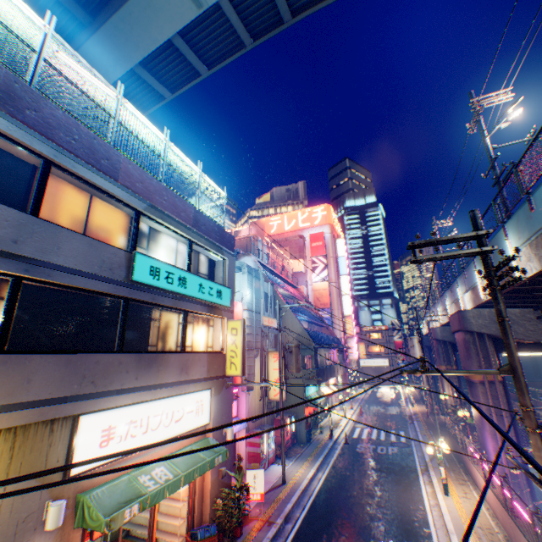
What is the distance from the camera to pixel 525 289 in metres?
13.9

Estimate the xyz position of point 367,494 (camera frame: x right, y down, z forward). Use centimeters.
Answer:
(485, 1126, 1367)

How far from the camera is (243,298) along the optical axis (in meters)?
18.2

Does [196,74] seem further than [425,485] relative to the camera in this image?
Yes

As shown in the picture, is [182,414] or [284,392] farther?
[284,392]

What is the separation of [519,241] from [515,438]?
13883mm

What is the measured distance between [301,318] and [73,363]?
2360 centimetres

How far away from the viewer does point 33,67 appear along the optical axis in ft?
22.0

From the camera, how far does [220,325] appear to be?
13062 mm

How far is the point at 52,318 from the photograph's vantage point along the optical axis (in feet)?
22.4

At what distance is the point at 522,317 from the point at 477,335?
2719mm

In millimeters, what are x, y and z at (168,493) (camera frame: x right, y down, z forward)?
(-2897, 6258, 7629)

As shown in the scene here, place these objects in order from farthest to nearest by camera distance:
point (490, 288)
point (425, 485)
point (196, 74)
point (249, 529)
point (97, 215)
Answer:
1. point (196, 74)
2. point (425, 485)
3. point (249, 529)
4. point (97, 215)
5. point (490, 288)

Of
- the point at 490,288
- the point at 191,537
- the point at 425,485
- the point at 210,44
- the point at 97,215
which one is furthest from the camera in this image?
the point at 210,44

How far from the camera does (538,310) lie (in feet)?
55.2

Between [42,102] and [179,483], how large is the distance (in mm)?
10906

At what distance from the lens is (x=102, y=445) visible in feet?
22.9

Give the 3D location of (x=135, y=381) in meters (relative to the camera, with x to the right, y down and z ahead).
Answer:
(-3.99, 3.26, 8.00)

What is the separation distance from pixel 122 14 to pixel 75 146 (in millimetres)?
11624

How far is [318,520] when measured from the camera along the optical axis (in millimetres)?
11617

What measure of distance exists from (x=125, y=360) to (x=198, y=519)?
7.05m

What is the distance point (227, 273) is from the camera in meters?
13.7

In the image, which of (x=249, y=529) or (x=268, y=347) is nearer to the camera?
(x=249, y=529)
